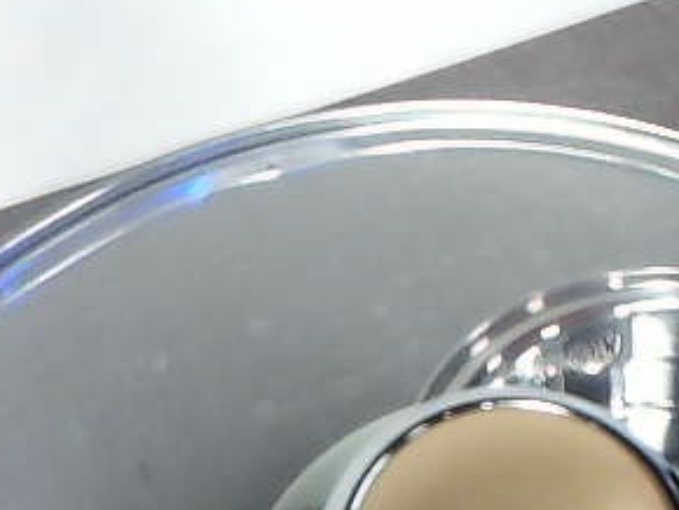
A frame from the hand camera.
Input: Would pixel column 31, row 176 be farther from the viewpoint than pixel column 314, row 291?
A: Yes B: No
Output: A: Yes
Input: how far away is pixel column 106, row 246 from pixel column 413, row 424
A: 3.5 inches B: 2.1 inches
Output: A: 3.5 inches
Input: Give the depth of pixel column 106, row 246 relative to the camera.
A: 11.8 inches B: 7.5 inches
Output: B: 7.5 inches
Input: please estimate depth for pixel column 628, row 436
A: 9.8 inches B: 4.5 inches
Output: B: 4.5 inches
Input: Guess how far pixel column 310, row 497 is from the lens.
A: 13.3 inches B: 6.1 inches C: 29.2 inches D: 64.0 inches
Output: B: 6.1 inches
Input: Guess how far pixel column 413, row 424 is from the lens.
A: 0.8 inches B: 2.6 inches C: 4.7 inches D: 1.4 inches
Output: C: 4.7 inches
Input: Distance of pixel column 237, row 136 from camera < 14 inches?
A: No B: Yes
Output: B: Yes
Input: If you stretched a string from pixel column 237, row 136 straight to pixel column 310, row 497, how long would it be?
A: 1.9 inches B: 2.7 inches C: 1.3 inches
Output: B: 2.7 inches
